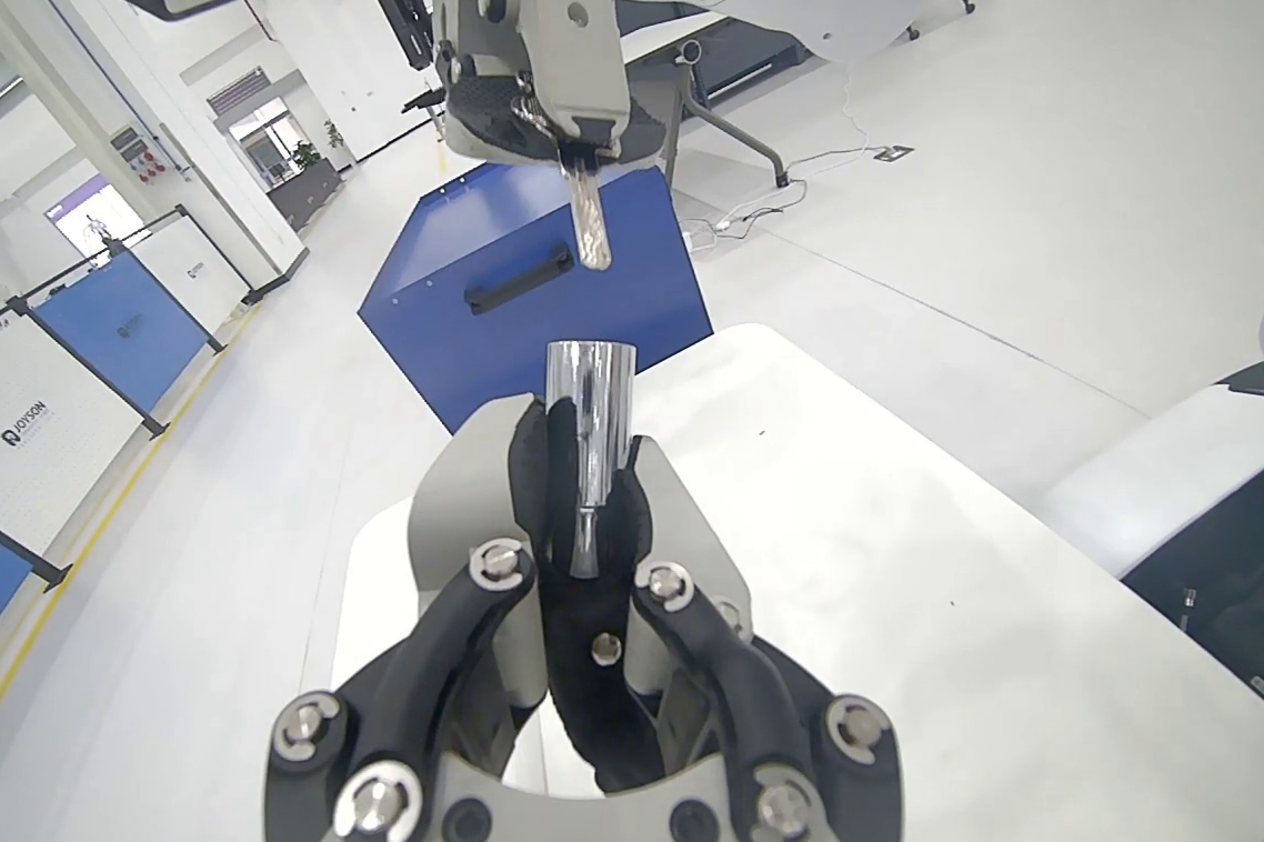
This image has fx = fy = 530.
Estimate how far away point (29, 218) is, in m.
4.124
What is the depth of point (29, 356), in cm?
301.6
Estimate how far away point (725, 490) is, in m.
0.496
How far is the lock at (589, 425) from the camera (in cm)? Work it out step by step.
True span: about 4.9 cm
Opposite edges: (584, 577), (592, 340)
Span in pixels = sqrt((592 - 584)^2 + (577 - 340)^2) = 237 px
Depth = focal length * true span / span in pixels = 530 * 4.9 / 237 = 11.0 cm
